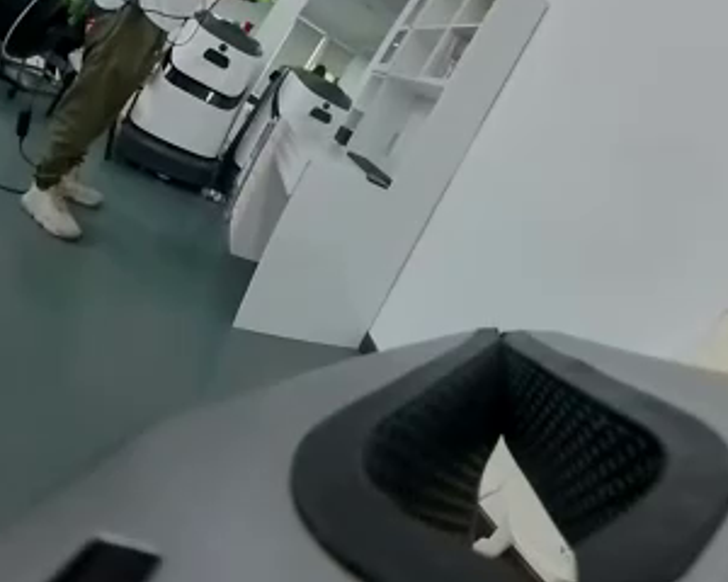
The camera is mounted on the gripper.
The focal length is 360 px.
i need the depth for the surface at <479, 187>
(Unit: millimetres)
Roughly 1369 millimetres.

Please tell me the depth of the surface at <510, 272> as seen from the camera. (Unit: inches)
Roughly 46.0 inches.

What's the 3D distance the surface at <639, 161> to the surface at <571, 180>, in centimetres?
Roughly 24.0 centimetres.

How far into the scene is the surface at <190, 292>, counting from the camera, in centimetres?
Roughly 163.3 centimetres.

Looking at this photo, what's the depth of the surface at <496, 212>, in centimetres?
Roughly 126.8 centimetres.

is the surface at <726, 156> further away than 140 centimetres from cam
No.

